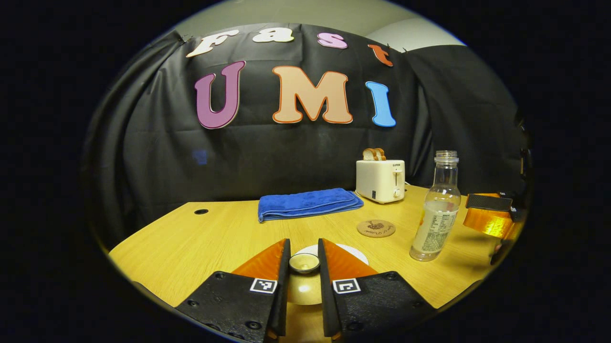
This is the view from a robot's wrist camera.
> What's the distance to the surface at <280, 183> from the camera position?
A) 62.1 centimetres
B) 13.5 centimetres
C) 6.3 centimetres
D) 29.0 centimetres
A)
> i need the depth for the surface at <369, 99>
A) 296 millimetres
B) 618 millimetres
B)
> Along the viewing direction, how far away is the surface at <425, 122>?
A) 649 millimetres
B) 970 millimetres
A)
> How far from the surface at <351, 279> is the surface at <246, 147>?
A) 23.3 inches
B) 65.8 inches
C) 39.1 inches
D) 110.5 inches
A)
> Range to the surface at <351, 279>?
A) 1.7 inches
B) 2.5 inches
B)
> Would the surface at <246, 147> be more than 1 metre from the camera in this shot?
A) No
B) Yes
A)
